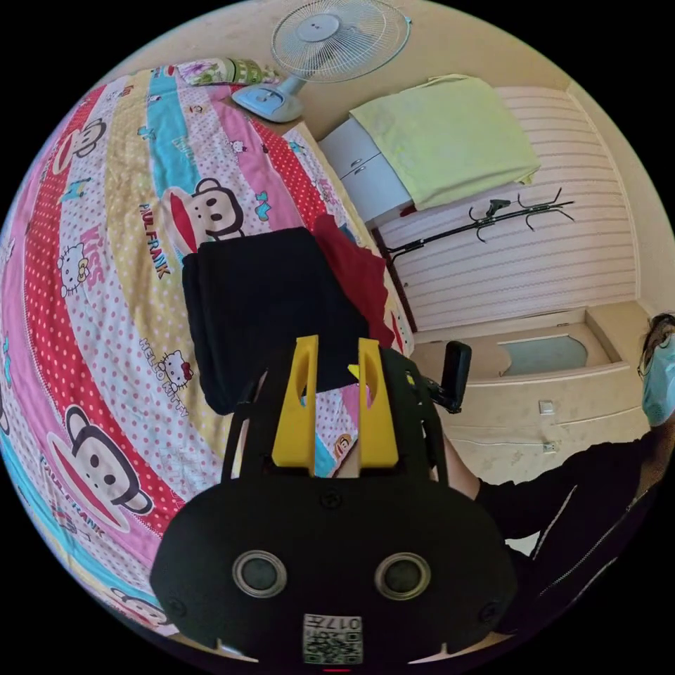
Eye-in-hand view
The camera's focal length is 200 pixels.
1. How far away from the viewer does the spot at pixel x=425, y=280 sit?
234.9 centimeters
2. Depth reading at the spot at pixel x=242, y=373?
32.3 centimeters
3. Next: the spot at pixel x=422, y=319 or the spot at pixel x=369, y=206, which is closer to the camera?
The spot at pixel x=369, y=206
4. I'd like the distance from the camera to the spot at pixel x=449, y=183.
110.1 centimeters
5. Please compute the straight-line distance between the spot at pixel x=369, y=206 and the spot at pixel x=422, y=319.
172.9 centimeters
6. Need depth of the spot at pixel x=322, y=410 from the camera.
53.2 centimeters
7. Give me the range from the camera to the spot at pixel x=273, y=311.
37.1 centimeters
